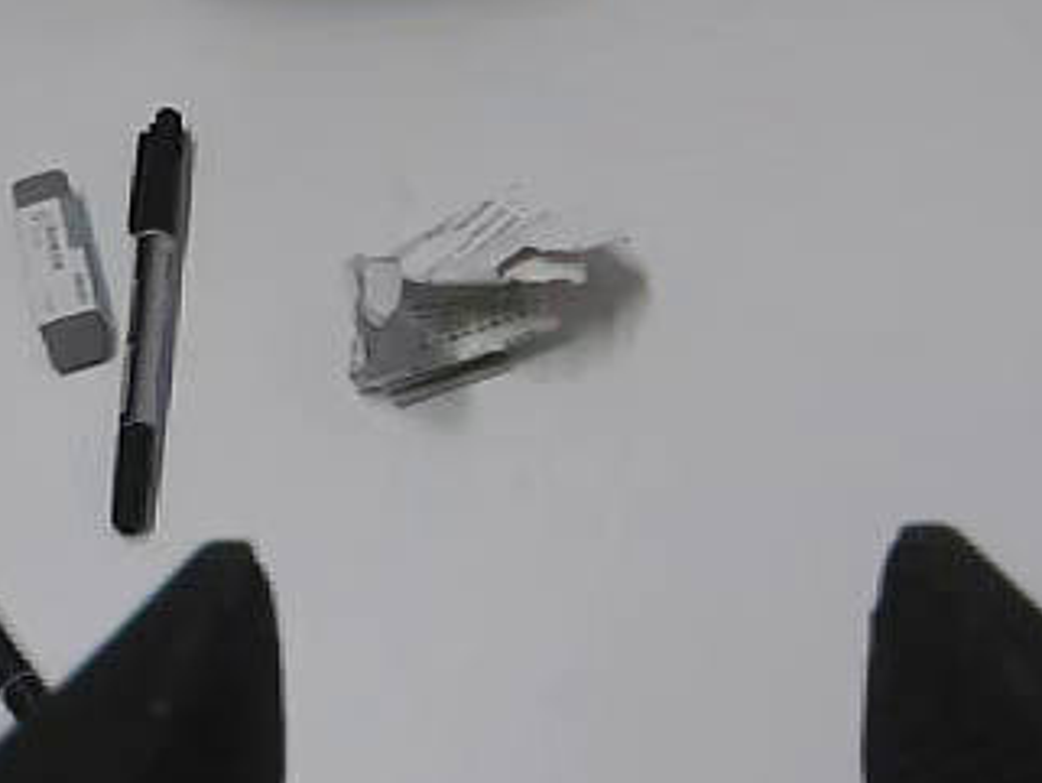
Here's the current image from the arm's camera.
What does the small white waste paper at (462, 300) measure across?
Roughly 4.1 cm
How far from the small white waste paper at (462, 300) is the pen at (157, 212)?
Roughly 9.5 cm
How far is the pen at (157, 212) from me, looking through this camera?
Roughly 44.0 cm
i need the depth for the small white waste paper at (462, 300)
Roughly 40.9 cm
